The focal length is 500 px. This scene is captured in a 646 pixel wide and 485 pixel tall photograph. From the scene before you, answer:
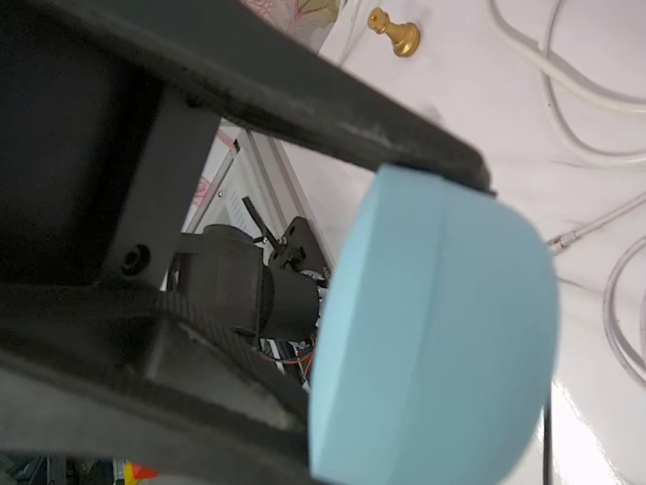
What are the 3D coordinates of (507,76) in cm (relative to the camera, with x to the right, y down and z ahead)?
(14.0, -11.5, 36.6)

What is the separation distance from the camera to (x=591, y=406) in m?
0.264

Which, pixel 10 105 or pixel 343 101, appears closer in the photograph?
pixel 343 101

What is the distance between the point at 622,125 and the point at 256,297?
0.949ft

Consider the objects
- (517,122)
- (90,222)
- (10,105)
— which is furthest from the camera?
(517,122)

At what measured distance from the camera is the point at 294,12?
641 millimetres

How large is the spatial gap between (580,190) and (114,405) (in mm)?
303

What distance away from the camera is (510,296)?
0.172 ft

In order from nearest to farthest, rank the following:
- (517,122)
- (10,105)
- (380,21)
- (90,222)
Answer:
(10,105) → (90,222) → (517,122) → (380,21)

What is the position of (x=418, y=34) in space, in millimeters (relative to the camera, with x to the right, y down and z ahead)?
(89, -173, 454)

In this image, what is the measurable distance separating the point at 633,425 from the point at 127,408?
0.888 ft

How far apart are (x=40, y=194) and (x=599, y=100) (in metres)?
0.303

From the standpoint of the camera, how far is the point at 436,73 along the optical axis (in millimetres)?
431

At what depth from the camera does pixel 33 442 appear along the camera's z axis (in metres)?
0.071

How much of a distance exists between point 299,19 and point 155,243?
1.911ft

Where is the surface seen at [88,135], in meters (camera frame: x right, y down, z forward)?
(-0.043, -0.019, 0.106)

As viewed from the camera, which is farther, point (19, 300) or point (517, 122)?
point (517, 122)

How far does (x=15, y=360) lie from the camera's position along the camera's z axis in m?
0.071

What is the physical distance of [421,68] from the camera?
449mm

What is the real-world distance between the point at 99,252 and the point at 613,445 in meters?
0.268

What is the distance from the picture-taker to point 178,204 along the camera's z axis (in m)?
0.125

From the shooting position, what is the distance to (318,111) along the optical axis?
2.48 inches

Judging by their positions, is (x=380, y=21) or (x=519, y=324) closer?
(x=519, y=324)
